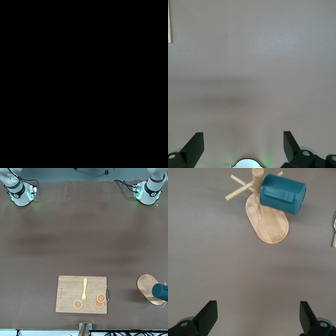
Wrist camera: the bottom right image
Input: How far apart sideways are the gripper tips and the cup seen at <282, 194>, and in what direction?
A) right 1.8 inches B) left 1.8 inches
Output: A
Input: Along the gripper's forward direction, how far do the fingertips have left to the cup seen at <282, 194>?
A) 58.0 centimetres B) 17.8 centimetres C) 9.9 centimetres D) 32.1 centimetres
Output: B
